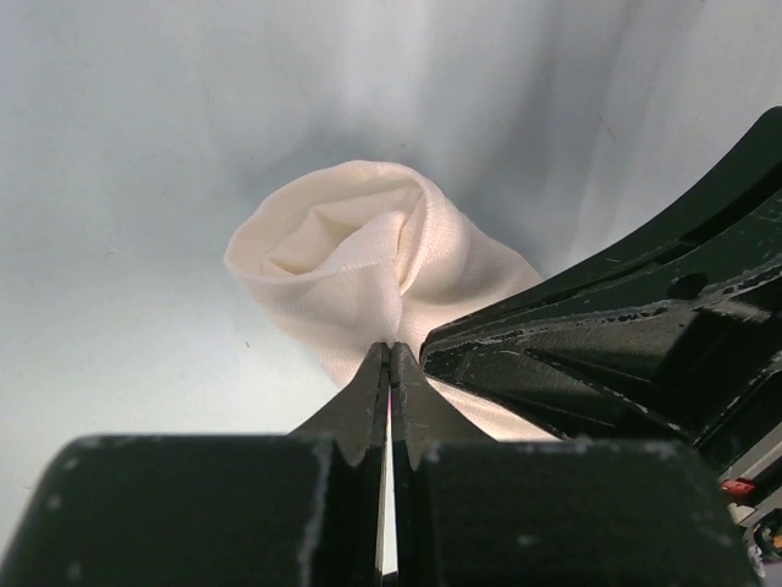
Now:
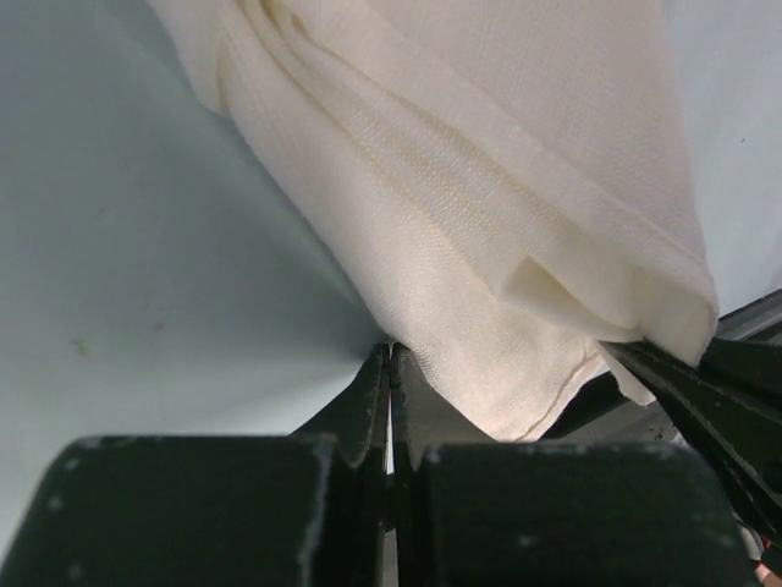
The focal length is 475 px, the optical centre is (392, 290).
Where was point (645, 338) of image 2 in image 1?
hidden
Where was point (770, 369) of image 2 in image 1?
moved
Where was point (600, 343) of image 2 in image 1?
hidden
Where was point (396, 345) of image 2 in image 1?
on the gripper
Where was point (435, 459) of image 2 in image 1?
on the gripper
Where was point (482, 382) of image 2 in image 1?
hidden
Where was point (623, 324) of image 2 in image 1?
hidden
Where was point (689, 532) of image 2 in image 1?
on the gripper
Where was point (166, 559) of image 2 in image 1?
on the gripper
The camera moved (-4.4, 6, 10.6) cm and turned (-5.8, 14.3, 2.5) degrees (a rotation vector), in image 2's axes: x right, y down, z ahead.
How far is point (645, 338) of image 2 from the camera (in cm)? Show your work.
In image 1: hidden, so can't triangulate
Depth ≈ 16.0 cm
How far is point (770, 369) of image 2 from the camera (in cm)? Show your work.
In image 1: it moved, so can't triangulate
Depth ≈ 12.4 cm
